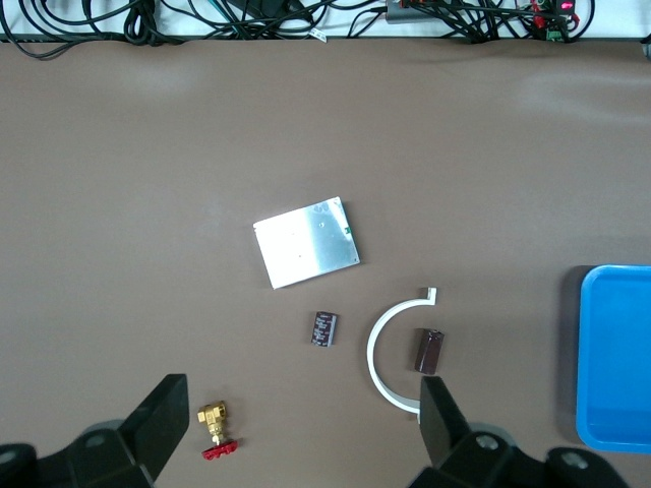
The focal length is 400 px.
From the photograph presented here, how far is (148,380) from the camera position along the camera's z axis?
609mm

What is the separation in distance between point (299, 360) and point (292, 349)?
0.02 m

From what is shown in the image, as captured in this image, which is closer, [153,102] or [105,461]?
[105,461]

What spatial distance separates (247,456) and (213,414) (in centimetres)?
9.0

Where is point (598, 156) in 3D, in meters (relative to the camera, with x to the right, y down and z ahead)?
(0.403, -0.138, 0.584)

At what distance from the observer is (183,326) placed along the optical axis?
1.993 ft

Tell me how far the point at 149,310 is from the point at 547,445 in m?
0.64

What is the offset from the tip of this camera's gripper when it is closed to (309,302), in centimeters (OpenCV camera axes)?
(-1.9, 2.0, 43.6)

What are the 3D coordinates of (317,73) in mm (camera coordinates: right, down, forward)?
(-17, -268, 603)

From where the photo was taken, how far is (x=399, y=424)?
593mm

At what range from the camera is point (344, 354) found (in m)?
0.60

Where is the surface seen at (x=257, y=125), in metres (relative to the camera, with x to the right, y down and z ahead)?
(-0.109, -0.189, 0.605)

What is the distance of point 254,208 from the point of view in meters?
0.60

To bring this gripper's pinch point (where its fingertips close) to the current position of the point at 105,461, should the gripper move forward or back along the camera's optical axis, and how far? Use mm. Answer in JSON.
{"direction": "back", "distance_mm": 69}

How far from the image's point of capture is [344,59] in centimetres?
60.1

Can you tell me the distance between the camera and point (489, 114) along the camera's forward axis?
1.939ft

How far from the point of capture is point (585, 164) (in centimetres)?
58.4

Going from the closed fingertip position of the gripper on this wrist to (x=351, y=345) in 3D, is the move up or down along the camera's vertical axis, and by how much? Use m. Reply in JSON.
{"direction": "down", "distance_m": 0.084}

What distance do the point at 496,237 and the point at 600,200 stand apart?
0.16 meters

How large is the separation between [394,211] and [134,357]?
46.0cm

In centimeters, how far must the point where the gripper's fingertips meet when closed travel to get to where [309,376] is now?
45.5

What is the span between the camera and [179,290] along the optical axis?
1.995 feet

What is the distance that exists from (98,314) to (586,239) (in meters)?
0.76

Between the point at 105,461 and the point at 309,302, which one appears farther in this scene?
the point at 309,302
